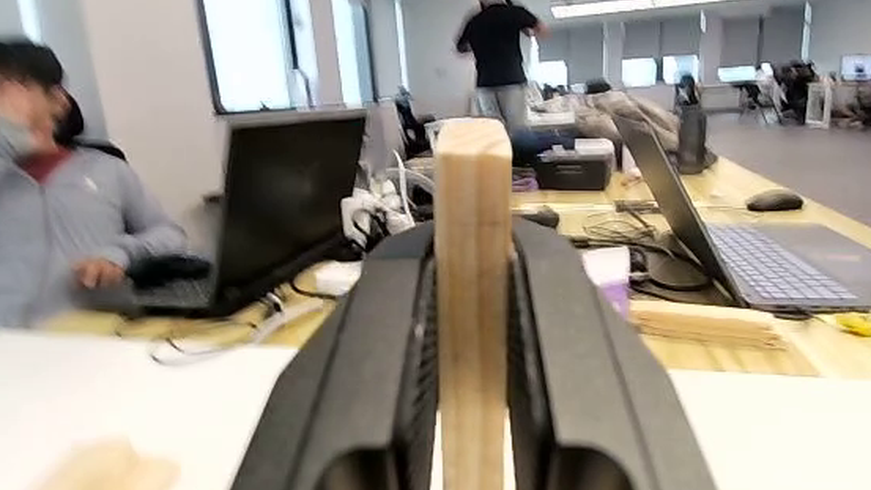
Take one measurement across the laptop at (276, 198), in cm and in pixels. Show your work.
Actual size ≈ 32.1 cm
Edge pixels: (210, 315), (325, 112)
Size in pixels = √((325 - 210)² + (315 - 112)²) = 233 px
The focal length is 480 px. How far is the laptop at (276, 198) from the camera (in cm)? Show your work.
Distance = focal length × actual size / size in pixels = 480 × 32.1 / 233 = 66.1 cm
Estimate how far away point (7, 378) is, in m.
0.479
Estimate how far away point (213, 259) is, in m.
0.597
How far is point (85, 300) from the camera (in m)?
0.672
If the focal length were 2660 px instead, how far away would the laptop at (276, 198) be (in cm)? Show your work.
Distance = focal length × actual size / size in pixels = 2660 × 32.1 / 233 = 366.5 cm
